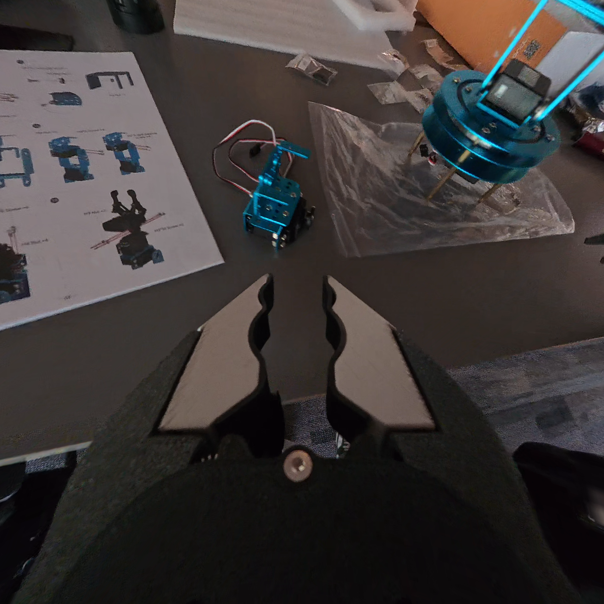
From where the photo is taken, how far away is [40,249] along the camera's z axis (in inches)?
7.11

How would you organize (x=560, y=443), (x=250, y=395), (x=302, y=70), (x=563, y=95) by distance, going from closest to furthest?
(x=250, y=395)
(x=563, y=95)
(x=302, y=70)
(x=560, y=443)

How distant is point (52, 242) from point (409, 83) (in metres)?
0.475

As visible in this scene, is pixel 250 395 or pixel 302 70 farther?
pixel 302 70

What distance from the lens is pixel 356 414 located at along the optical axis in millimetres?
68

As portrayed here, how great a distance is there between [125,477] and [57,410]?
0.145m

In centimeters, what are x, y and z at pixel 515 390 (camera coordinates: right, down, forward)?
(117.9, 49.1, 140.0)

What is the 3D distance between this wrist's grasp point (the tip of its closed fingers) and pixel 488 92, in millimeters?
240

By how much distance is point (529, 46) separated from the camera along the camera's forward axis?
35.6cm

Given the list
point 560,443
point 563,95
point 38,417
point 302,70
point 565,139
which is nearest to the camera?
point 38,417

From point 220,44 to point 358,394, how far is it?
44.8cm

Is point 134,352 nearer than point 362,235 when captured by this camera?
Yes

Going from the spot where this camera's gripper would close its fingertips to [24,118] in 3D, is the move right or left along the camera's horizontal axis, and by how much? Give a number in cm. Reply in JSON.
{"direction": "left", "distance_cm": 24.1}

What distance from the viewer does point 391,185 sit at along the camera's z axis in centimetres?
27.9

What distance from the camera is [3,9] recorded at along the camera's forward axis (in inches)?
10.62

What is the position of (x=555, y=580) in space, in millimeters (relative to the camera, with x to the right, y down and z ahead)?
(41, 45, 41)

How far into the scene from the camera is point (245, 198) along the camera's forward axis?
0.773ft

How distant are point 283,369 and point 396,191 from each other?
0.227m

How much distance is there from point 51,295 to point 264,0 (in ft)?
1.647

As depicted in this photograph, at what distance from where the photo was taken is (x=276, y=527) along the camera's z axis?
43 millimetres

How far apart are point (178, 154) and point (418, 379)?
0.277 m

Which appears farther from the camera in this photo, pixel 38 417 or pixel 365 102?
pixel 365 102

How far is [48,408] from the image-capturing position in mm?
148

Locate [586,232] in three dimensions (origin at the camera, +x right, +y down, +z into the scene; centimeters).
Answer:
(35.1, -8.6, 31.2)

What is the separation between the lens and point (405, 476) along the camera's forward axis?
50 millimetres

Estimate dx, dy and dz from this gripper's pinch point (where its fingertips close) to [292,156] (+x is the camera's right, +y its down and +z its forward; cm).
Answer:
(-1.0, -13.9, 11.4)

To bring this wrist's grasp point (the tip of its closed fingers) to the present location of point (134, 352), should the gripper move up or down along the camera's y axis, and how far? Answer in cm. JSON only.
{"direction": "down", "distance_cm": 4.8}
